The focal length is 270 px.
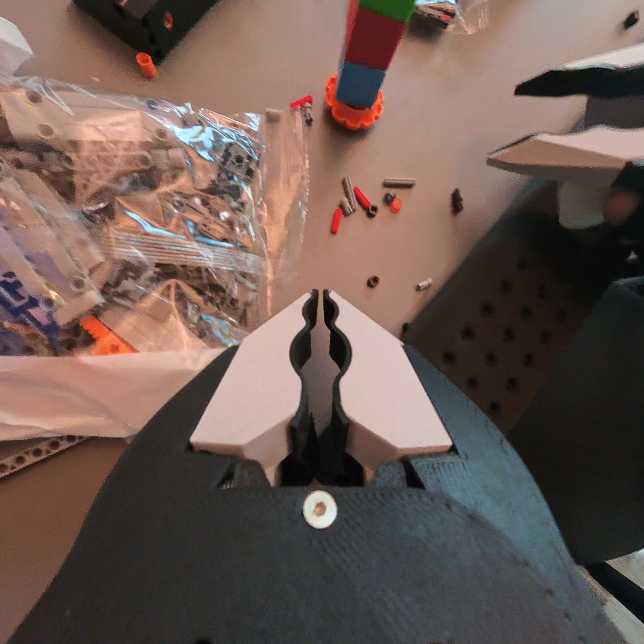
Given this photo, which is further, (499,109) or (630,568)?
(630,568)

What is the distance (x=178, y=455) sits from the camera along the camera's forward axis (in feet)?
0.202

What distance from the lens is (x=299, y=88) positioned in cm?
18.3

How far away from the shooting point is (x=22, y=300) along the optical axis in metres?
0.127

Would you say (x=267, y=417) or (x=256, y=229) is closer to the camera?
(x=267, y=417)

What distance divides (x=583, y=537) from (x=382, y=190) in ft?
2.286

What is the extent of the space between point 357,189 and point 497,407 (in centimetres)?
17.1

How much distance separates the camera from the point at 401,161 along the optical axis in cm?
19.5

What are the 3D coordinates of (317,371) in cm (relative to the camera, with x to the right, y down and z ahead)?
(-0.3, 3.3, 17.6)

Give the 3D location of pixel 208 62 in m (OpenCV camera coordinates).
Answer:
(-0.072, -0.165, 0.172)

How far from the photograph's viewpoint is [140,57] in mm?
157

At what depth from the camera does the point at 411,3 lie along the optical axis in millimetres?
120

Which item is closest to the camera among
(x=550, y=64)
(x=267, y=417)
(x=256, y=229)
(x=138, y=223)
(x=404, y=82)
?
(x=267, y=417)

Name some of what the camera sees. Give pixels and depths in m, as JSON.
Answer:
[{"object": "black perforated plate", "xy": [494, 334], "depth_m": 0.176}]

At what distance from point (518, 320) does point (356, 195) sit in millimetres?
137

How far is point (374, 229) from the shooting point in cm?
18.9

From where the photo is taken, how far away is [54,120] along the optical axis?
0.417ft

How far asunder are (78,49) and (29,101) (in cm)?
6.8
